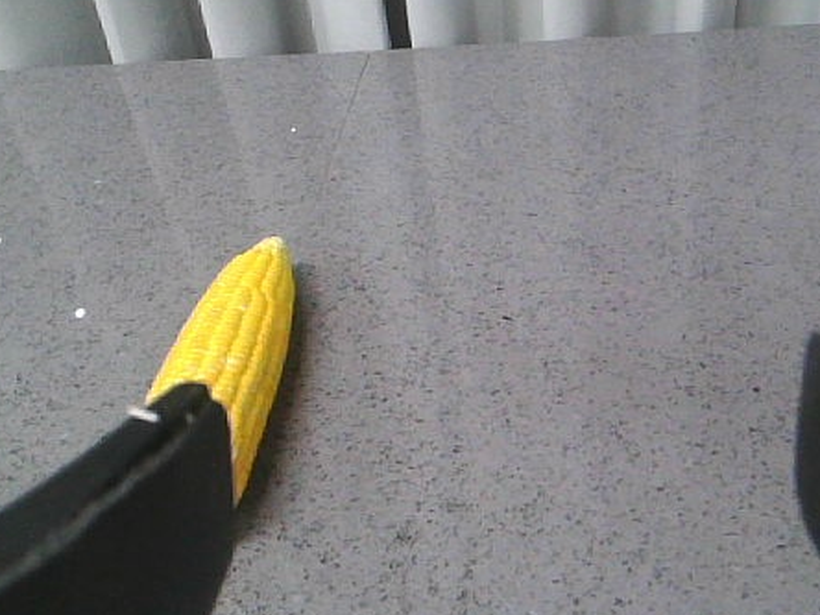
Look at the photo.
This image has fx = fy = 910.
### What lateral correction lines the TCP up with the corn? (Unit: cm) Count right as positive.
-12.1

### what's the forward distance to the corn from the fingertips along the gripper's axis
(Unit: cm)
24.5

